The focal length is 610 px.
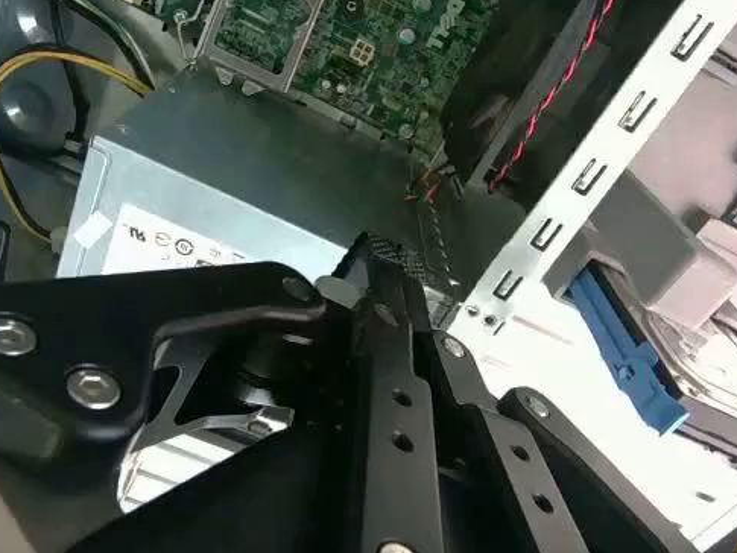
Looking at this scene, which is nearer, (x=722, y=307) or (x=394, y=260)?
(x=394, y=260)

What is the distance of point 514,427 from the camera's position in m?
0.101

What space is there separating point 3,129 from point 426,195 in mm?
245

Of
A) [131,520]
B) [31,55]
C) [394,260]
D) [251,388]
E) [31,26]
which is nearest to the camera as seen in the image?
[131,520]

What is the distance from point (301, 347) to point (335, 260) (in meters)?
0.113

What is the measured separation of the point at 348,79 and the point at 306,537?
0.287 meters

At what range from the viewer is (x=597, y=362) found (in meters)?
0.443

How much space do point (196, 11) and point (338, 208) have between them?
145 mm

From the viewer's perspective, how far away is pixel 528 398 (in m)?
0.121

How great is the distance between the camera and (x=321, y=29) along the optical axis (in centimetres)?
31.3

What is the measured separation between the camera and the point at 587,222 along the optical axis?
1.244 feet

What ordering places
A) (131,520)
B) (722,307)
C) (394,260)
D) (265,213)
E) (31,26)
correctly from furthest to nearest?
1. (722,307)
2. (31,26)
3. (265,213)
4. (394,260)
5. (131,520)

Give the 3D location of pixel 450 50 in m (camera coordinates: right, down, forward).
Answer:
(0.042, -0.116, 0.318)

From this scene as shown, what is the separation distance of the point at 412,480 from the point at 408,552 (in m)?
0.012

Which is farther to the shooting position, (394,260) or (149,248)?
(149,248)

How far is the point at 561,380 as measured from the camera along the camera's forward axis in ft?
1.479

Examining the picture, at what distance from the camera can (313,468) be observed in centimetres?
8.2

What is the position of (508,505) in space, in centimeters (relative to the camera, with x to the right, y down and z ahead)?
(1.9, 3.1, 8.1)

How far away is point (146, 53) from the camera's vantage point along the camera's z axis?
12.85 inches

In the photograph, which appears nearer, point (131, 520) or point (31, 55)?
point (131, 520)

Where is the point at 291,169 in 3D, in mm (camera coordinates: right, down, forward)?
(-32, -44, 252)

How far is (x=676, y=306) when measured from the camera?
0.245 m

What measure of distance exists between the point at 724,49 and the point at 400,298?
0.934 ft
